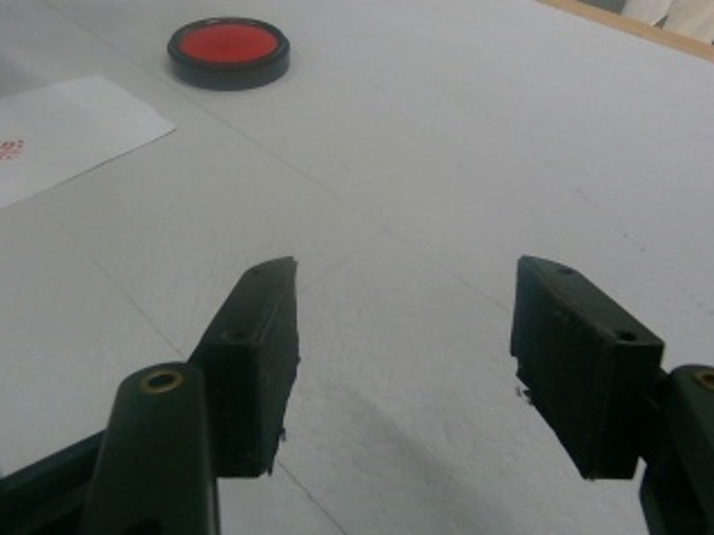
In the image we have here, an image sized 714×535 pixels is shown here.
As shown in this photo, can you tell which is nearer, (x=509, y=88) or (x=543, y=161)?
(x=543, y=161)

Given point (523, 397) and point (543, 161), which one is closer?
point (523, 397)

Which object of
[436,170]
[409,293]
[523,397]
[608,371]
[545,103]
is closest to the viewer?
[608,371]

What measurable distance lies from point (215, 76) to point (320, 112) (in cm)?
6.0

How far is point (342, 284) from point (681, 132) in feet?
0.722

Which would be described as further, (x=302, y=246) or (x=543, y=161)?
(x=543, y=161)

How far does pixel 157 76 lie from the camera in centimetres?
27.1

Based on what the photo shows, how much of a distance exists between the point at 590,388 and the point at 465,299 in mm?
102

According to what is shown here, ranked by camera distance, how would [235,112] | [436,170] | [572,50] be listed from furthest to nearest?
[572,50], [235,112], [436,170]

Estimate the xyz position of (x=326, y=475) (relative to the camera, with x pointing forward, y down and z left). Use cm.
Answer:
(13.2, 5.7, 0.8)

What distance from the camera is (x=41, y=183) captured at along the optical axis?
20.5 centimetres

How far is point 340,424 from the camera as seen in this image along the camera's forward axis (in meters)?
0.142

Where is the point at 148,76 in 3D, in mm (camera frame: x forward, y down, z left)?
(270, -107, 116)

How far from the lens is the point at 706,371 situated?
0.221 feet

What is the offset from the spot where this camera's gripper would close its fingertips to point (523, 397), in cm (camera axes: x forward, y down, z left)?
(3.8, 3.2, -4.2)

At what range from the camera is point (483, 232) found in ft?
0.658

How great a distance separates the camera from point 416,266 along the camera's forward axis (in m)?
0.186

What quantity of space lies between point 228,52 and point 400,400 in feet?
0.720

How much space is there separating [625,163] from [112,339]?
242mm

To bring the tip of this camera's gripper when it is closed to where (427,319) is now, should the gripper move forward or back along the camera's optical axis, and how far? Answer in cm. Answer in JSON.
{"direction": "forward", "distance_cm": 5.7}

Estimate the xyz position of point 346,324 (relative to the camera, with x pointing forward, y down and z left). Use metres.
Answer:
(0.166, 0.019, 0.003)

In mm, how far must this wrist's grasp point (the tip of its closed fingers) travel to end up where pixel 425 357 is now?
53

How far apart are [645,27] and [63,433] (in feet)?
1.666

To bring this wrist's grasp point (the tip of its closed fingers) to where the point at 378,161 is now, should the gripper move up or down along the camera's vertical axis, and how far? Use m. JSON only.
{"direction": "up", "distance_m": 0.059}

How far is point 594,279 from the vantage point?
0.612 ft

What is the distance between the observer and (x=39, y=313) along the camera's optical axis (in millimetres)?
162

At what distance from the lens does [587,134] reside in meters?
0.257
